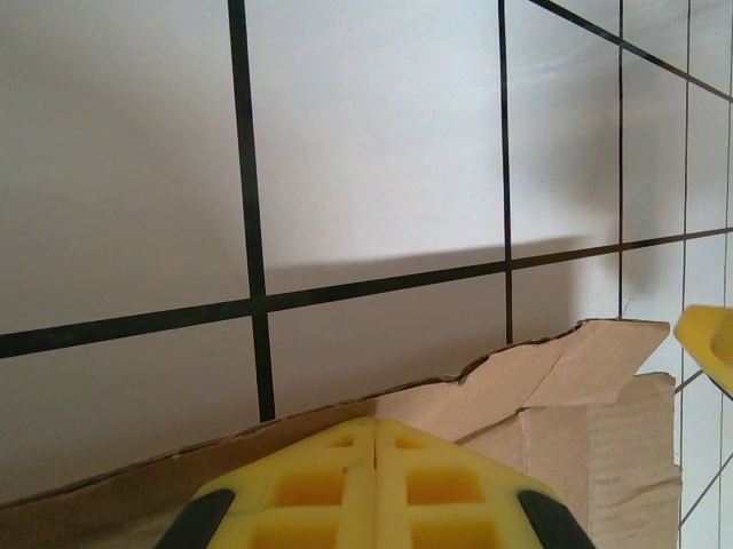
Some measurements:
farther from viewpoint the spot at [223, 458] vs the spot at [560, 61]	spot at [560, 61]
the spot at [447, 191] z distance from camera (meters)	0.144
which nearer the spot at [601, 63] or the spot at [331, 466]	spot at [331, 466]
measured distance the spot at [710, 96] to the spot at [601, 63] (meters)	0.171
